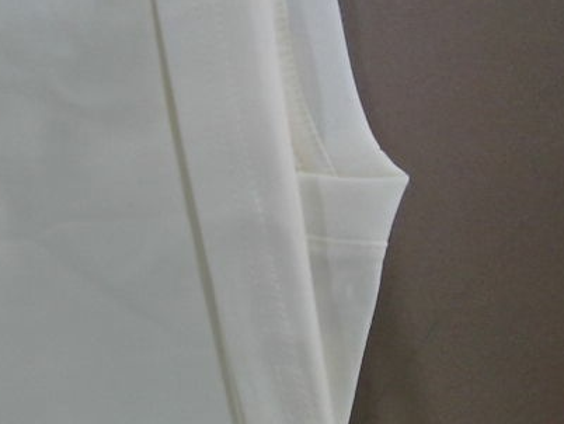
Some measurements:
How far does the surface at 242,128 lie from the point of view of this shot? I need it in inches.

Approximately 8.3 in.

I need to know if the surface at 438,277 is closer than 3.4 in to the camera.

No.

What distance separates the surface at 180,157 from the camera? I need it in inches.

That's 8.2 in.

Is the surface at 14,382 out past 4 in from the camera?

Yes.

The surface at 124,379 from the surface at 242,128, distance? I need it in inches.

Estimated: 3.5 in.

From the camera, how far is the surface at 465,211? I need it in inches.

Around 8.5 in.

